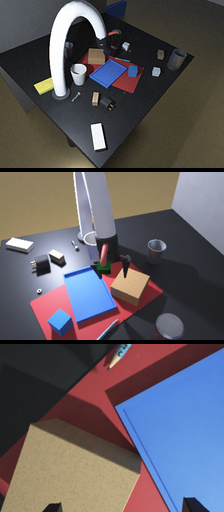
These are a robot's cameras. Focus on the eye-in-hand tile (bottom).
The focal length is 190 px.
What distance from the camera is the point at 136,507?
0.206 metres

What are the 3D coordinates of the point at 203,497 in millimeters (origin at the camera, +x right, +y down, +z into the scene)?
(92, 70, 188)

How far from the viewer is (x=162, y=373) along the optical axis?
0.589 feet

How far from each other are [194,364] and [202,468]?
100 mm

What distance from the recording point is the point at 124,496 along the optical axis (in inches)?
6.15

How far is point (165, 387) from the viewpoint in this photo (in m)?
0.178

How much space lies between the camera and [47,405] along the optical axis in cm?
21.1

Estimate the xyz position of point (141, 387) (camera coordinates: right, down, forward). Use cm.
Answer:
(2.9, -4.0, 18.6)

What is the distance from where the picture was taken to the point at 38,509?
0.173 meters

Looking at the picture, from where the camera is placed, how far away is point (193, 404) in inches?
6.92

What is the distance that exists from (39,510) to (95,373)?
0.449 ft

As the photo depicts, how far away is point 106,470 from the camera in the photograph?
15.6 cm

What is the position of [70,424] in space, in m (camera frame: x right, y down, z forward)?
(-0.043, -0.004, 0.206)

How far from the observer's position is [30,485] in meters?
0.171
